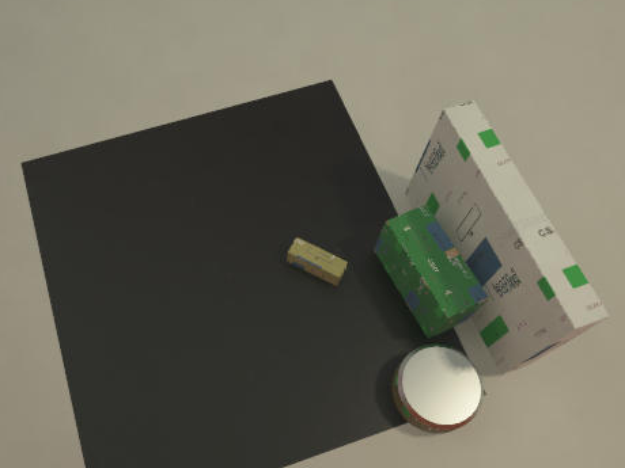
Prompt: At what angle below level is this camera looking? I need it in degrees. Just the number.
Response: 63

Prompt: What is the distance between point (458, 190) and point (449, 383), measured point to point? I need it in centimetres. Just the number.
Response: 19.1

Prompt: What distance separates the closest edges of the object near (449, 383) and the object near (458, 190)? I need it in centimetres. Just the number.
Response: 3.4

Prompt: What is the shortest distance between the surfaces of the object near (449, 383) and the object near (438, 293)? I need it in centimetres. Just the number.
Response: 1.4

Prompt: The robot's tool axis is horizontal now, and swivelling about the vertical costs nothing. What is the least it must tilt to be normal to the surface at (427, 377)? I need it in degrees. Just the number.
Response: 90

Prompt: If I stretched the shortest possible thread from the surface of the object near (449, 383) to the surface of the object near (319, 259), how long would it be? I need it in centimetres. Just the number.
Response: 10.7

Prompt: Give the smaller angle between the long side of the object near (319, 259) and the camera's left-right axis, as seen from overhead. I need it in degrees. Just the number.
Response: 27

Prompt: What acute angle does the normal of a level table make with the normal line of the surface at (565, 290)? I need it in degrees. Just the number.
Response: 0

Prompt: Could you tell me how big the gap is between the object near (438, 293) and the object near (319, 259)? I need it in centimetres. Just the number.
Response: 4.2

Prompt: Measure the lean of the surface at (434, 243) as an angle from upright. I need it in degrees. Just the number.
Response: 90

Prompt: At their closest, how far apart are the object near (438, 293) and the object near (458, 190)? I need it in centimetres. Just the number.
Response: 0.6

